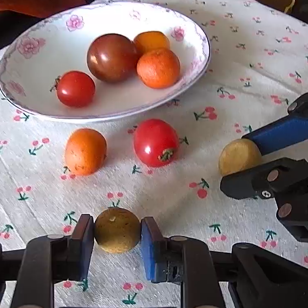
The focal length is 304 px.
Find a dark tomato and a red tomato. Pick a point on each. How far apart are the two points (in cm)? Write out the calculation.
Dark tomato: at (112, 58), depth ≈ 22.4 cm
Red tomato: at (76, 88), depth ≈ 21.9 cm
Gap across the image ≈ 3.7 cm
Depth gap = 22.4 - 21.9 = 0.5 cm
Distance = sqrt(gap across the image^2 + depth gap^2) = sqrt(3.7^2 + 0.5^2) = 3.7 cm
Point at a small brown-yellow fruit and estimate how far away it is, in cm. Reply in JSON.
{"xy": [118, 231], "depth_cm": 14.2}
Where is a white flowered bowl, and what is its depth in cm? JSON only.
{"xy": [34, 53], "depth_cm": 27.7}
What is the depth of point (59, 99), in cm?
22.3
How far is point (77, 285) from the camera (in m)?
0.15
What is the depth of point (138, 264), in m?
0.16
